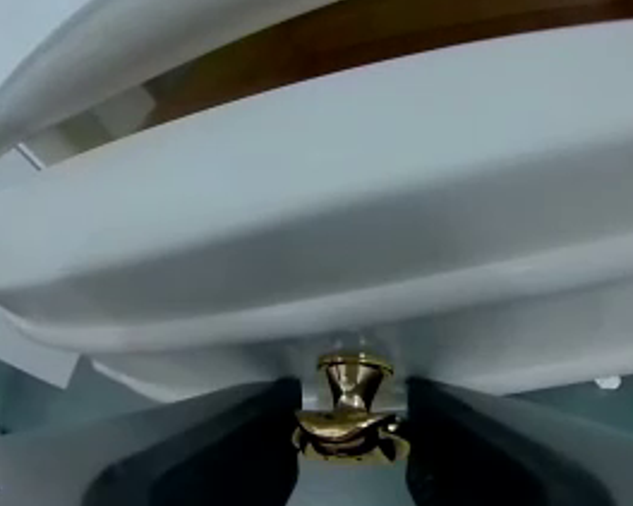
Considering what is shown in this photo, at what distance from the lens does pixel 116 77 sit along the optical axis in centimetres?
11.5

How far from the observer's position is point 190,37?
9.7 cm

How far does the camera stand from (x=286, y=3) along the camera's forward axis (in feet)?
0.28

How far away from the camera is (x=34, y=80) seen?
123mm

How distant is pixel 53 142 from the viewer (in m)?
0.20

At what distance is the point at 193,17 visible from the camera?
0.295 ft

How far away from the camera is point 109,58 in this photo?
0.347ft
